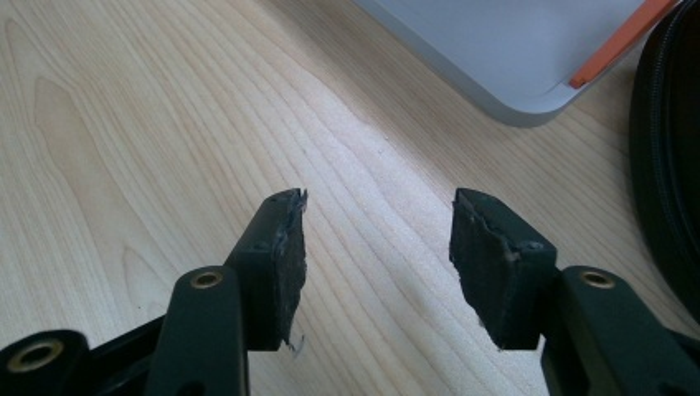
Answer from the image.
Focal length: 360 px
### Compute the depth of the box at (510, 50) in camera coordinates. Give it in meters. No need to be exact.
Around 0.18 m.

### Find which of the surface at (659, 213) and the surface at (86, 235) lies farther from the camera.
The surface at (86, 235) is further.

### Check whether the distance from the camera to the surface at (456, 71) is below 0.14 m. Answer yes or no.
No

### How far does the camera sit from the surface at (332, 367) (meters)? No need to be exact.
Maybe 0.14 m.

